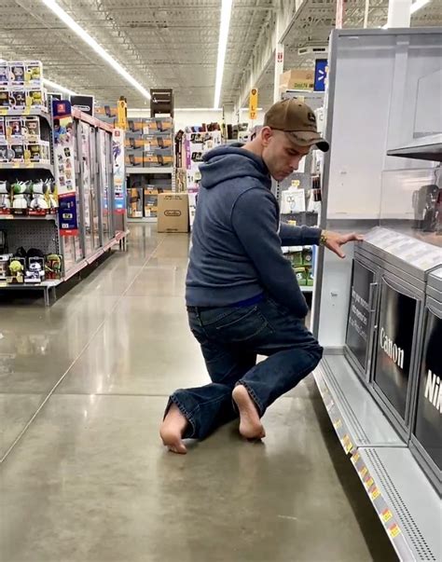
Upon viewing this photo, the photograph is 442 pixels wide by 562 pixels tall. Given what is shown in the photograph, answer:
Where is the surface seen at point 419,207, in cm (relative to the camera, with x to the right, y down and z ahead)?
(103, -38, 270)

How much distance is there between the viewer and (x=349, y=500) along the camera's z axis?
2.07 m

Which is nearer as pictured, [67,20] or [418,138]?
[418,138]

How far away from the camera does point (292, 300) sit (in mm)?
2369

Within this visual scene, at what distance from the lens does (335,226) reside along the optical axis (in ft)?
9.56

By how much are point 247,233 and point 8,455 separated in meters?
1.48

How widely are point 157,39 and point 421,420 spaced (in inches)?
601

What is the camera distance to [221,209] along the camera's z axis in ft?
7.54

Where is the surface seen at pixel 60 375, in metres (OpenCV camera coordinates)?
(-1.02, 0.60, 3.29)

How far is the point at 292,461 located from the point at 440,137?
1509mm

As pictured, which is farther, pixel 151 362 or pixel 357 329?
pixel 151 362

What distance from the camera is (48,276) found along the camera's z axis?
16.9 feet

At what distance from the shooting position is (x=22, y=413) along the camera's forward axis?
2779 millimetres

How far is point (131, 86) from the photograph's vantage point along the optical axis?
22.5 metres

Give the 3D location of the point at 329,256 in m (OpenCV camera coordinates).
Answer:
(0.62, -0.14, 2.95)

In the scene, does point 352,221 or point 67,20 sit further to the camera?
point 67,20

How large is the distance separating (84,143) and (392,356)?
503cm

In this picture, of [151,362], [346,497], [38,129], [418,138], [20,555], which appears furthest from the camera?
[38,129]

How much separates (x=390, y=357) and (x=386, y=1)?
1138 cm

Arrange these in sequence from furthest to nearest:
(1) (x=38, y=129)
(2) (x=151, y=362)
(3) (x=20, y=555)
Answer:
(1) (x=38, y=129), (2) (x=151, y=362), (3) (x=20, y=555)

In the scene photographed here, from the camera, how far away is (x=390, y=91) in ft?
8.94

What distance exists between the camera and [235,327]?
239 centimetres

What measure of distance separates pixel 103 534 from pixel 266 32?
14709mm
